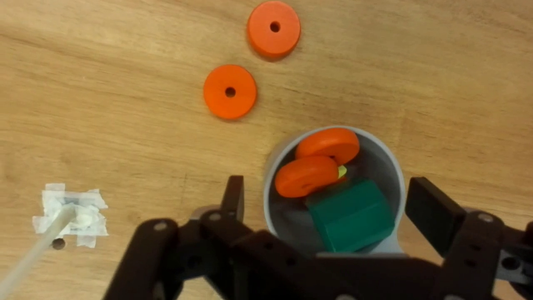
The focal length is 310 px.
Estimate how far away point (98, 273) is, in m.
0.227
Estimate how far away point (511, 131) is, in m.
0.255
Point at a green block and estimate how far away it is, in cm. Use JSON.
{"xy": [354, 218], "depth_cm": 17.9}
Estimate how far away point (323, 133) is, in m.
0.177
